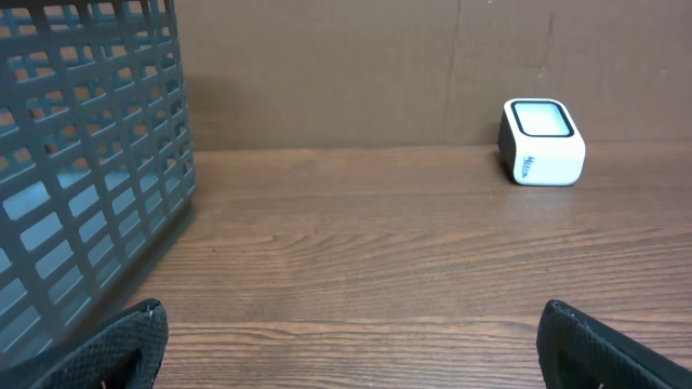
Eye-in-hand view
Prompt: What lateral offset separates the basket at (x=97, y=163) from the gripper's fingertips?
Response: Left 18.2cm

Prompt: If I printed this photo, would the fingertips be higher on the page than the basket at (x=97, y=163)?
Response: No

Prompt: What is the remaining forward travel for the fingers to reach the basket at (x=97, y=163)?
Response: Roughly 16.8cm

